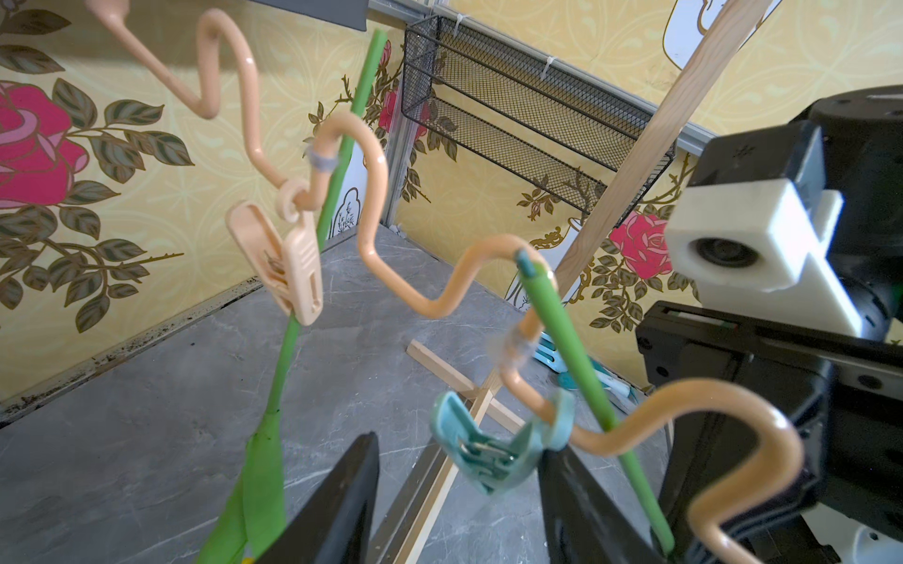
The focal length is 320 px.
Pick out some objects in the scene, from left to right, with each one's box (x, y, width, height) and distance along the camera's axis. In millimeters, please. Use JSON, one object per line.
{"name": "wooden stand", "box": [394, 0, 376, 564], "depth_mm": 213}
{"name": "black wire mesh basket", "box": [402, 16, 249, 198], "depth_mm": 521}

